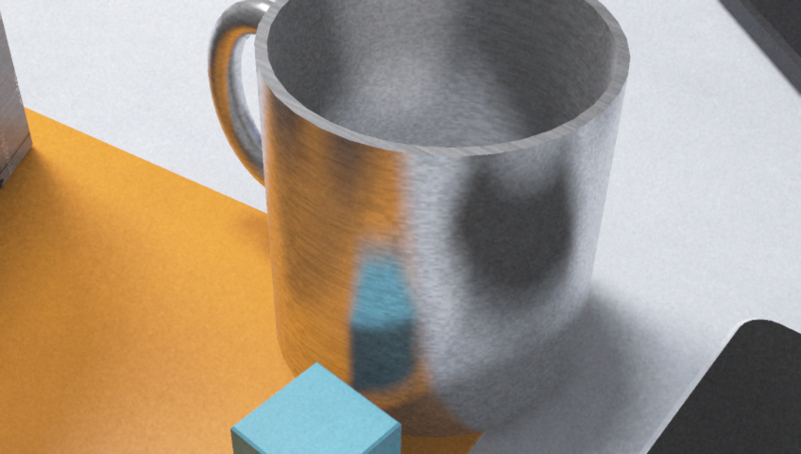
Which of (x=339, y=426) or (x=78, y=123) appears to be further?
(x=78, y=123)

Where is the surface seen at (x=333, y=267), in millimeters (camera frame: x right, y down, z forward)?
(-16, 10, 273)

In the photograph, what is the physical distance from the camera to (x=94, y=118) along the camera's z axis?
40.9cm

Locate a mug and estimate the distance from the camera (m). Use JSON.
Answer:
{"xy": [429, 231], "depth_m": 0.255}

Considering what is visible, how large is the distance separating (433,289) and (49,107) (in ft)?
0.679

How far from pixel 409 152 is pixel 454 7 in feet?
0.287

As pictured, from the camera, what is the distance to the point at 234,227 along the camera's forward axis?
364mm

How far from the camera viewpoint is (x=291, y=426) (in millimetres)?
270

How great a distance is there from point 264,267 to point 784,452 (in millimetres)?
158

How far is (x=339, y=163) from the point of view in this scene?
0.250m

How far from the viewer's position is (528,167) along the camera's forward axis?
0.812ft

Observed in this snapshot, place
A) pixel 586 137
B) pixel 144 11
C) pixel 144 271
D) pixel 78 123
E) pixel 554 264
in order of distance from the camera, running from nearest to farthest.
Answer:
pixel 586 137 < pixel 554 264 < pixel 144 271 < pixel 78 123 < pixel 144 11

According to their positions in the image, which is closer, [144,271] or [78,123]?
[144,271]

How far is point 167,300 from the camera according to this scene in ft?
1.114

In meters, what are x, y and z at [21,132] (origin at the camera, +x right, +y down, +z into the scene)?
(-0.127, -0.031, 0.383)

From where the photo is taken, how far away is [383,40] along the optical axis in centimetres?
32.0

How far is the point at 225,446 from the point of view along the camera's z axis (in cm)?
30.0

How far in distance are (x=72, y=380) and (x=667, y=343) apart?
0.169 meters
